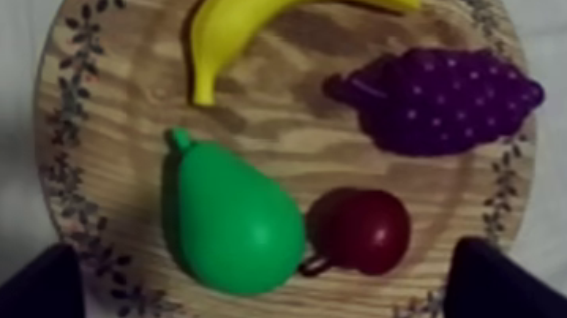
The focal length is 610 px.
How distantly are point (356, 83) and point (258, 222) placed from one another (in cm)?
10.7

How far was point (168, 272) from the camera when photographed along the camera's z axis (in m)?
0.341

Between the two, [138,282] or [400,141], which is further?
[400,141]

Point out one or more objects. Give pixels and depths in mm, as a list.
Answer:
- board (117,75): 339 mm
- pear (228,217): 303 mm

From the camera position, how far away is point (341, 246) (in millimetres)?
343

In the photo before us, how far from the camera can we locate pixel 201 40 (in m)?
0.336

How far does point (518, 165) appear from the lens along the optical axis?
406 millimetres

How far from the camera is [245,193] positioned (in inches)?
12.12

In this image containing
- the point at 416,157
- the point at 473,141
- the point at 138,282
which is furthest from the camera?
the point at 416,157

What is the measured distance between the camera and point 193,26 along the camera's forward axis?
13.41 inches

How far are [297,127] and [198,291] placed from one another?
0.378ft

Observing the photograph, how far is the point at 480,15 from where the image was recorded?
1.331 ft

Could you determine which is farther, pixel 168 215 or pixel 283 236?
pixel 168 215

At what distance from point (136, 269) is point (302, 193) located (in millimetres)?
109

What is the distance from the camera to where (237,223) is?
303mm

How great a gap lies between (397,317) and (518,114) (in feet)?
0.490

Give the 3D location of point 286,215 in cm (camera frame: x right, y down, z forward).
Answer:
(0.2, 2.9, 30.8)

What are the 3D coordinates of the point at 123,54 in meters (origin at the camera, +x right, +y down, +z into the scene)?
(-0.092, -0.060, 0.341)
